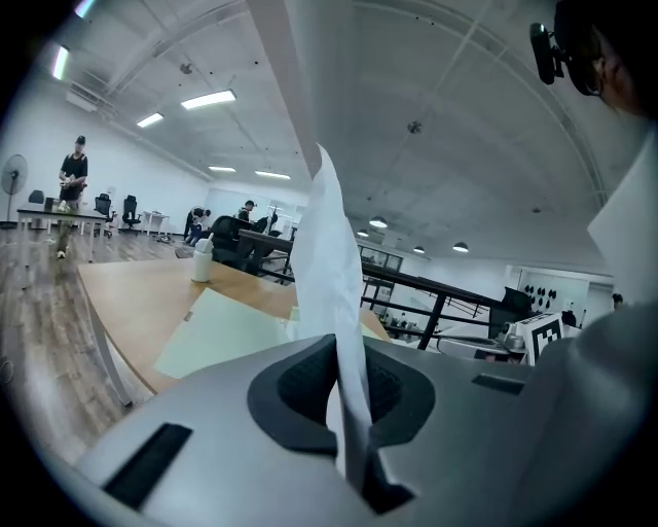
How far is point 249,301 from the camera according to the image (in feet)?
1.878

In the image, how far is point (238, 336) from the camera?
0.326m

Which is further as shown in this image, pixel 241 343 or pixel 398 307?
pixel 398 307

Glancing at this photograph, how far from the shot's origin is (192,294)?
453 mm

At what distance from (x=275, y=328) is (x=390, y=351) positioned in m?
0.436

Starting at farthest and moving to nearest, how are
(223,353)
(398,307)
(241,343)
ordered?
1. (398,307)
2. (241,343)
3. (223,353)

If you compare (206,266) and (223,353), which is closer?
(223,353)

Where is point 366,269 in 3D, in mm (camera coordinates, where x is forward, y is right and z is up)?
(988, 233, -49)

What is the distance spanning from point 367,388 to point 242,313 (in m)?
0.449

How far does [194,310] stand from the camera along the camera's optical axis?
308mm

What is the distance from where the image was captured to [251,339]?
342 millimetres

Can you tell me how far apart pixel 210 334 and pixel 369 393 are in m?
0.366

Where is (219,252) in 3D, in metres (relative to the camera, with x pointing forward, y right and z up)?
(1.122, -0.913, 0.073)

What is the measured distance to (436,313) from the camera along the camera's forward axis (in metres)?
1.028

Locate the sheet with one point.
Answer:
(329, 258)

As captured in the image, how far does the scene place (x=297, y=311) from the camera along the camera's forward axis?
519 millimetres

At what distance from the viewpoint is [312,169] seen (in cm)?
224.3

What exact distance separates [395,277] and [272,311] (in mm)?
790
